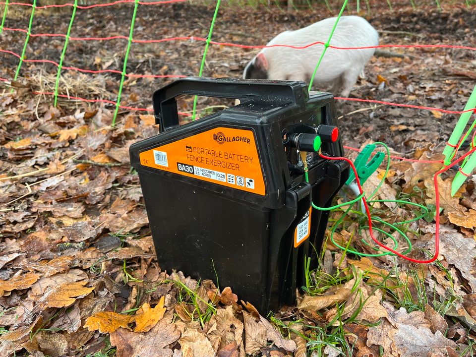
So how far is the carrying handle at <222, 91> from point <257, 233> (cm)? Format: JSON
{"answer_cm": 19.2}

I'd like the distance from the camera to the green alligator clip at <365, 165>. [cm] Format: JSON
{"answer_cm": 76.6}

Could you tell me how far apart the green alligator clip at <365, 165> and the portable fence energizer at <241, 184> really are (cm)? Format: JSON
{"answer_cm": 24.8}

